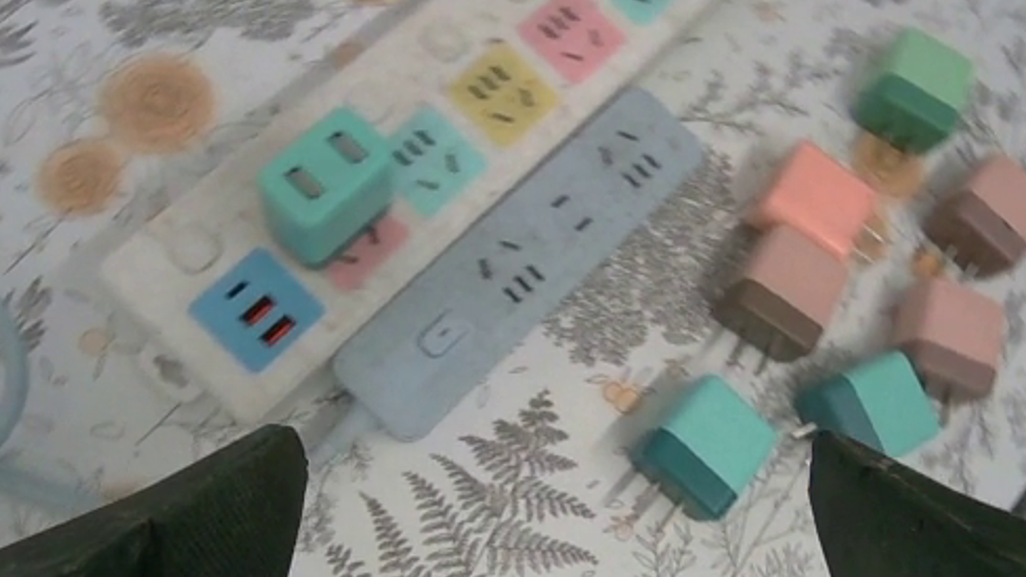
Operator: How big is the grey-blue power strip at pixel (523, 257) along its longest side?
Robot: 0.172m
Operator: Tell me how wide the teal plug is.
Robot: 0.049m
Operator: What's the spatial distance between the teal plug at pixel (328, 183) and the grey-blue power strip at pixel (523, 257)?
Robot: 0.086m
Operator: The teal plug and the grey-blue power strip at pixel (523, 257): which of them is farther from the lens?
Robot: the grey-blue power strip
Operator: What's the minimum gripper opening that fits around the grey-blue power strip at pixel (523, 257)?
Robot: 0.043m
Operator: Tell me how far into the scene the white socket strip at pixel (513, 26) sits, measured from the camera.
Robot: 0.332m
